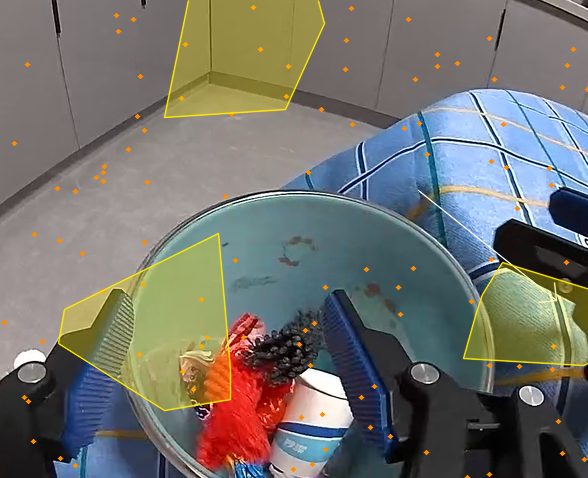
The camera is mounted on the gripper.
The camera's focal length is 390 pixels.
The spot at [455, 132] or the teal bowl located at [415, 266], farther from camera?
the spot at [455, 132]
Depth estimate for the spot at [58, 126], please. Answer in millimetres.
about 1040 millimeters
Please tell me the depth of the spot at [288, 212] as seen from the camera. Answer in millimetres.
about 300 millimeters
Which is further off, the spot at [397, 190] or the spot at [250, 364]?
the spot at [397, 190]
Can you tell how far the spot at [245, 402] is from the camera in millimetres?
about 272 millimeters
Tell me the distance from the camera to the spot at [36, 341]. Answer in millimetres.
about 752 millimeters
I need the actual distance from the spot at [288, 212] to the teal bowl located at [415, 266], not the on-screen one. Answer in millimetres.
about 105 millimeters
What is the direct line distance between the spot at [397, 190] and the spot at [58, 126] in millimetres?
about 1130 millimeters
